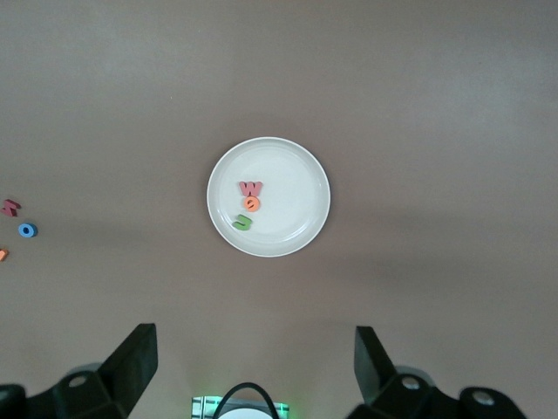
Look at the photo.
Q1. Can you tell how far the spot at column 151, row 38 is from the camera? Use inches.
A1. 19.7 in

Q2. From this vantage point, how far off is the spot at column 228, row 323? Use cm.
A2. 63.0 cm

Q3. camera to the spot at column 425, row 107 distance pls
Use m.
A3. 0.530 m

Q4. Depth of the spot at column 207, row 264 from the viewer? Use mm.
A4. 598 mm

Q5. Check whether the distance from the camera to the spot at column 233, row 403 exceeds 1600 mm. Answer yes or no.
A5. No

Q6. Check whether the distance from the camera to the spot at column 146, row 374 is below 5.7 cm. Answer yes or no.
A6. No

